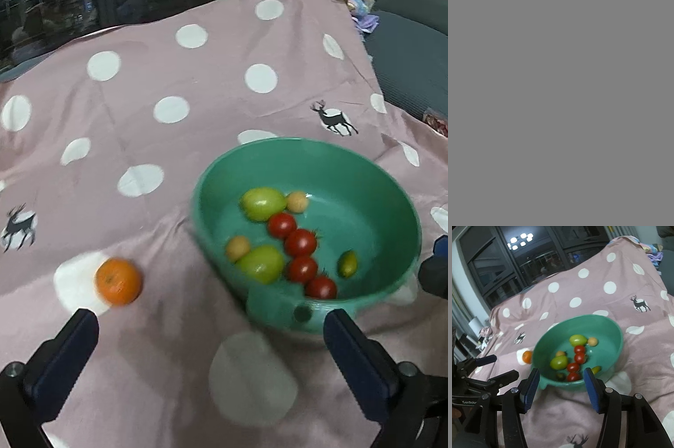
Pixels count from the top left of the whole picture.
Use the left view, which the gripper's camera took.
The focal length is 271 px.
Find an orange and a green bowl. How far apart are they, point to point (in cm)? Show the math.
Orange: pixel (119, 279), depth ≈ 22.7 cm
Green bowl: pixel (381, 180), depth ≈ 24.4 cm
Gap in the image plane ≈ 27.9 cm
Depth gap = 24.4 - 22.7 = 1.7 cm
Straight-line distance = √(gap in the image plane² + depth gap²) = √(27.9² + 1.7²) = 28.0 cm
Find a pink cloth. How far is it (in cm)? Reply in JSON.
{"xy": [134, 122], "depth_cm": 46.7}
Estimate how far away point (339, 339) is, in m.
0.09
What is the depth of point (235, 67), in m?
0.49
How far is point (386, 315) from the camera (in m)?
0.21
